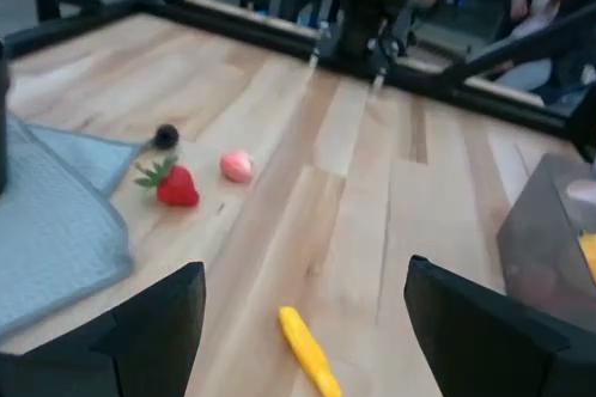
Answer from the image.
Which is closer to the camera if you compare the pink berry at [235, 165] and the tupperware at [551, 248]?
the tupperware
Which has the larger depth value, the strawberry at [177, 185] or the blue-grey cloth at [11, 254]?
the strawberry
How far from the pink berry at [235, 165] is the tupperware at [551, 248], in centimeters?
25.8 centimeters
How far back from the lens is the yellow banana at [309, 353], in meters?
0.234 meters
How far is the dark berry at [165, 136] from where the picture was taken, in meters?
0.372 meters
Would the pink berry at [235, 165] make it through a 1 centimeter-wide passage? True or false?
false
